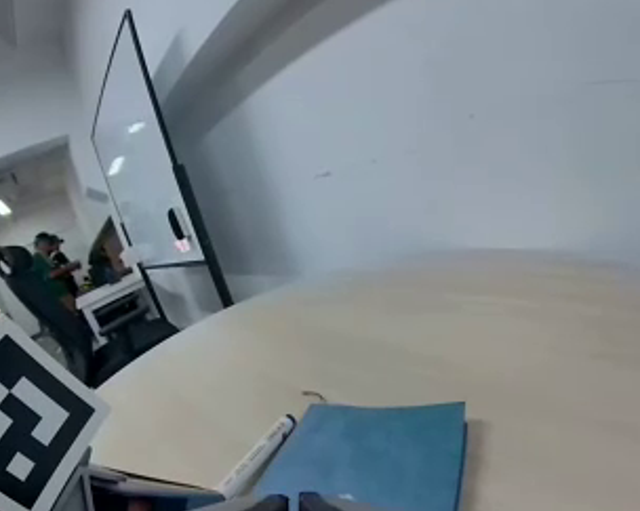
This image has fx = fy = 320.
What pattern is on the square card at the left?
Black-and-white blocky marker pattern
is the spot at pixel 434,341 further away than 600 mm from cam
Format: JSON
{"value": false}
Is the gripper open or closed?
Nearly closed
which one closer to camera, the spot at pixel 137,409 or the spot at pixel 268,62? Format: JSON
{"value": "spot at pixel 137,409"}
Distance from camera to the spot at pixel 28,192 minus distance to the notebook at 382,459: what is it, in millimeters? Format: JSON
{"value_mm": 3500}
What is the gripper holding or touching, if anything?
The dark gripper tips are at the near edge of the blue notebook, but they don't appear to be holding anything.
